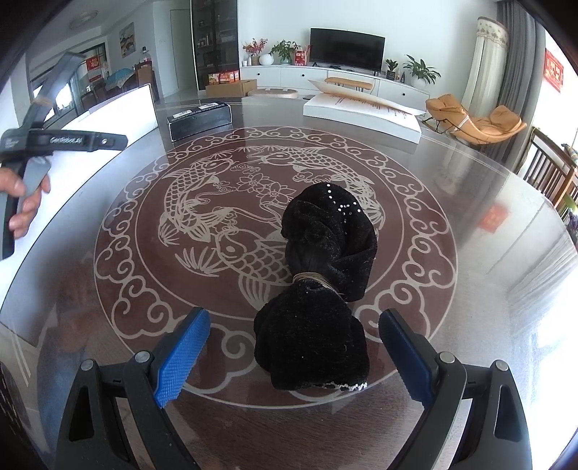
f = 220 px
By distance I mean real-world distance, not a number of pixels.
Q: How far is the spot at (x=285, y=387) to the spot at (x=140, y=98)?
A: Roughly 0.489 metres.
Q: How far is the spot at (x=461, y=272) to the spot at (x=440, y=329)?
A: Roughly 0.060 metres.
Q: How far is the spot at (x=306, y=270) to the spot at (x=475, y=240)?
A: Roughly 0.187 metres.
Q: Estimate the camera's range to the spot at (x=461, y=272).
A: Estimated at 0.145 metres.
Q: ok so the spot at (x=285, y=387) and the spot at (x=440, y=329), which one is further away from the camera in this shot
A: My answer is the spot at (x=440, y=329).
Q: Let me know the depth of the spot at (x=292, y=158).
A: Roughly 0.240 metres from the viewpoint.
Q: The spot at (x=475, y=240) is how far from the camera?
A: 0.169 metres.
